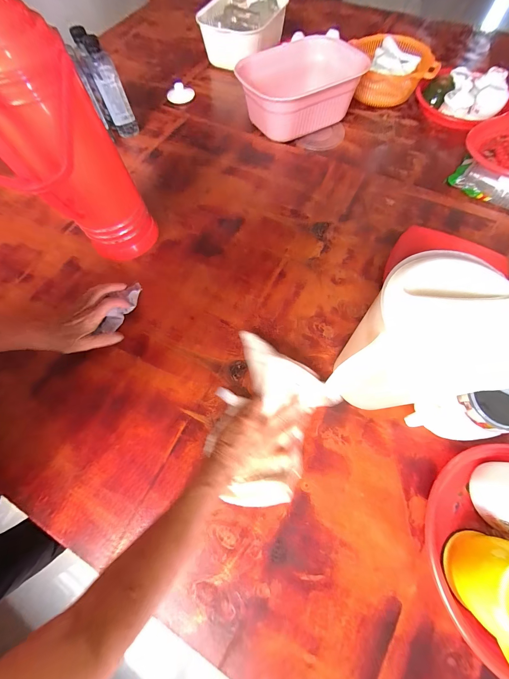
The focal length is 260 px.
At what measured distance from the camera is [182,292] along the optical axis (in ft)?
1.67

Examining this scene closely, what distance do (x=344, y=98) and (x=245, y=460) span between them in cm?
86.2

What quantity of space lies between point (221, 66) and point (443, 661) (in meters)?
1.46

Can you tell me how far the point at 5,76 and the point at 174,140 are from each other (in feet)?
1.58

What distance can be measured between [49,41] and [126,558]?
0.56 metres

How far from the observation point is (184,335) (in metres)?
0.47

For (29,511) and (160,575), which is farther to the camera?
(29,511)

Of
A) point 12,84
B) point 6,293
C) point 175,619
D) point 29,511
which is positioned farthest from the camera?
point 6,293

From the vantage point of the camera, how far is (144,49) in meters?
0.91

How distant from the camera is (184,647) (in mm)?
1443

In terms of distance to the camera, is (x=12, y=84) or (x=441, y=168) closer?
(x=12, y=84)

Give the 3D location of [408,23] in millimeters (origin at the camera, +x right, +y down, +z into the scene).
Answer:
(598, -1225, 988)

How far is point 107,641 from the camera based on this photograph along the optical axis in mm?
201

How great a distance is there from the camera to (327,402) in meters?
0.41

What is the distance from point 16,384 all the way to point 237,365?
1.296 ft

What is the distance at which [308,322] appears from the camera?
1.551ft

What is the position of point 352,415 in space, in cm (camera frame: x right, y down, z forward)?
(15.7, 12.2, 40.8)

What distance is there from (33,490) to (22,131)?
0.49 m

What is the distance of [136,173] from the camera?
0.63 metres

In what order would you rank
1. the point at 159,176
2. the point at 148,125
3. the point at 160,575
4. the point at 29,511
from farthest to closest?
the point at 148,125, the point at 159,176, the point at 29,511, the point at 160,575

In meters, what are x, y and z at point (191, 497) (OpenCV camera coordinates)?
(-0.074, 0.186, 0.301)

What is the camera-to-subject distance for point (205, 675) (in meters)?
1.33

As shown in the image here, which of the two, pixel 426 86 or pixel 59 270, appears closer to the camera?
pixel 59 270
